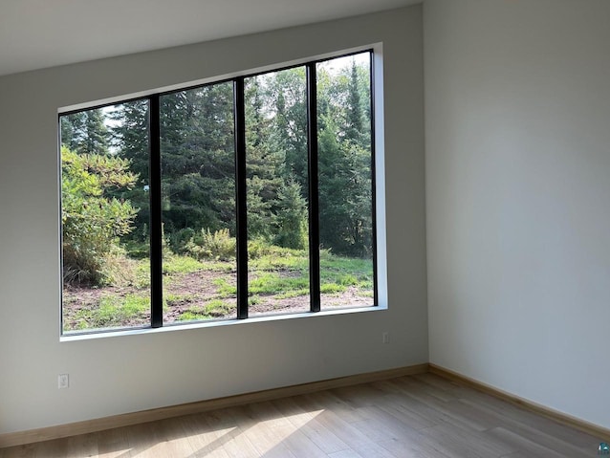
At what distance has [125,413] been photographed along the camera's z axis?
12.0 ft

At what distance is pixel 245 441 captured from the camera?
3.35 metres

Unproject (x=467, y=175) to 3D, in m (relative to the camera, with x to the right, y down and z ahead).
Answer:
(1.39, -0.46, 4.30)

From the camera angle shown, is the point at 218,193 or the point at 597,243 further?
the point at 218,193

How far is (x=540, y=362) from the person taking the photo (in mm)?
3657

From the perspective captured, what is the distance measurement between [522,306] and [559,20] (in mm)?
2060

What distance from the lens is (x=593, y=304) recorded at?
3286 millimetres

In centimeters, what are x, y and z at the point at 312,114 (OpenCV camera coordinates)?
(6, -103, 447)

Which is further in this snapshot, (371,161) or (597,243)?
(371,161)

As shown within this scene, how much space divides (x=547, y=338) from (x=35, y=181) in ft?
12.4

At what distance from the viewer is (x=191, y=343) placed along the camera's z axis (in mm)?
3878

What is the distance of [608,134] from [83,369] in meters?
3.88

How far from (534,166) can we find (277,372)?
2575mm

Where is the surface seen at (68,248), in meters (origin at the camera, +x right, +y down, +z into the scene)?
(-1.74, 0.14, 3.68)

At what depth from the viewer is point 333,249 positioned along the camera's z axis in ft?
15.0

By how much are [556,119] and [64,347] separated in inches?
150

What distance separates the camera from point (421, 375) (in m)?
4.64

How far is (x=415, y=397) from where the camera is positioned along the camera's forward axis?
410cm

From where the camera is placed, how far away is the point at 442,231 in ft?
15.0

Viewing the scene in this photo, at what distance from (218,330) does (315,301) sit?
37.0 inches
